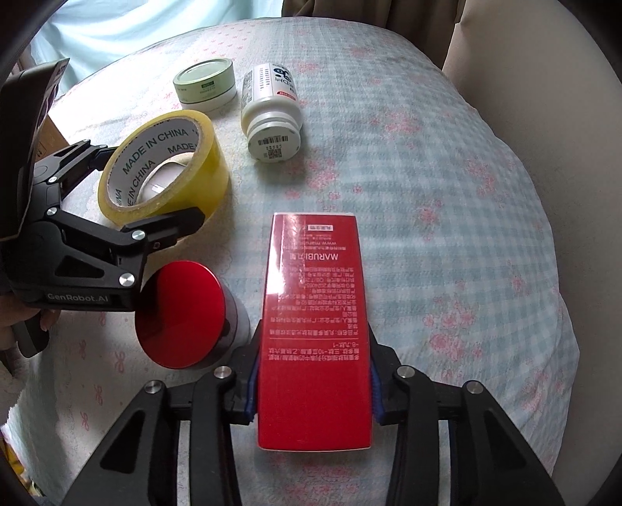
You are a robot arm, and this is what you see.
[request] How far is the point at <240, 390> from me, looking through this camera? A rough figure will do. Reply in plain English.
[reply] I'd say 3 inches.
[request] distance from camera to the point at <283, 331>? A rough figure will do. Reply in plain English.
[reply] Roughly 3 inches.
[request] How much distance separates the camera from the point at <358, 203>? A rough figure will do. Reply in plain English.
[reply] Approximately 6 inches.
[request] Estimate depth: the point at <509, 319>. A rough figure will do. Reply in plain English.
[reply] The camera is 5 inches from the point at <509, 319>.
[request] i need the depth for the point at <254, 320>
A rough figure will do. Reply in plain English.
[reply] 5 inches.
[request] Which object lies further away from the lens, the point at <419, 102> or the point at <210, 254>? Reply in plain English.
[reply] The farther one is the point at <419, 102>.
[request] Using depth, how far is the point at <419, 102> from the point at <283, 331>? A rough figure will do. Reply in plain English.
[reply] My estimate is 11 inches.
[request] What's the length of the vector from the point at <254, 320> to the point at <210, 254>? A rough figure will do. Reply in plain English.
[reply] Somewhere around 2 inches.
